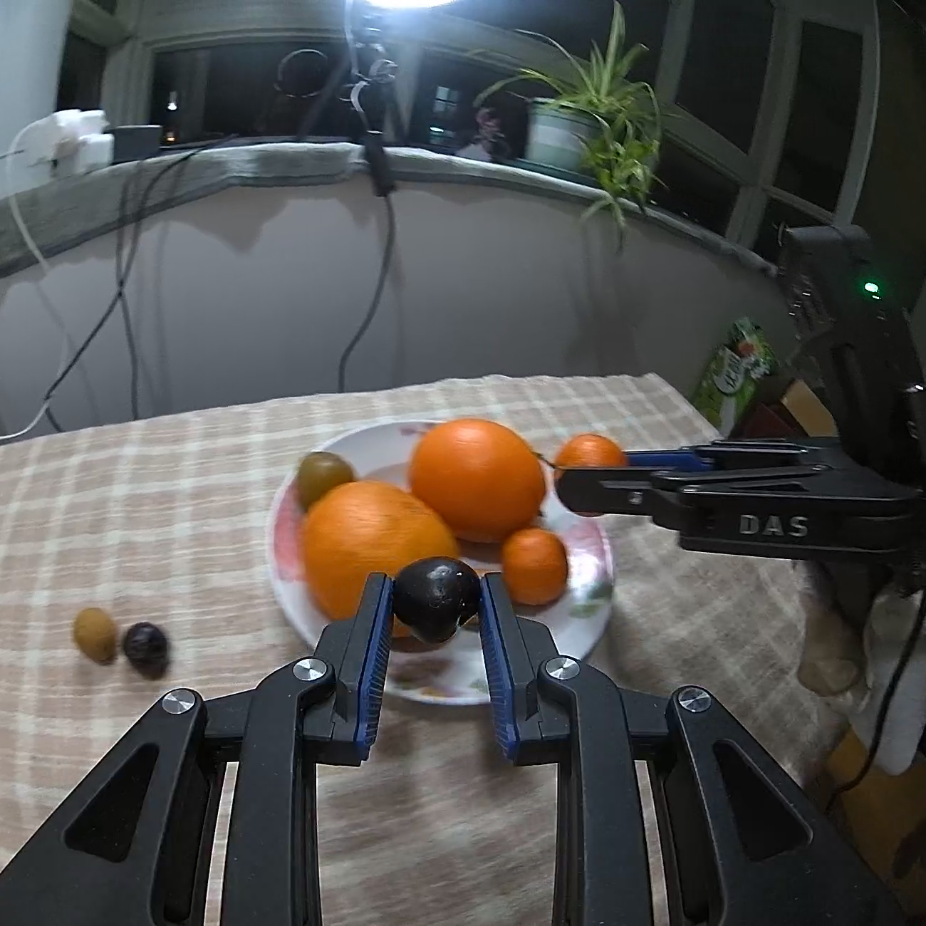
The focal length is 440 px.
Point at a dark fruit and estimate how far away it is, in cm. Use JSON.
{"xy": [438, 590], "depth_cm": 11.5}
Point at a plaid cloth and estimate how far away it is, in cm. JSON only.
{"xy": [145, 518], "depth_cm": 22.5}
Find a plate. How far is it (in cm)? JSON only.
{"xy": [446, 673], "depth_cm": 17.1}
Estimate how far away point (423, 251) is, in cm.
43.7
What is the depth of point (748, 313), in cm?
67.7
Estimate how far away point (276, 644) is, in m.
0.189
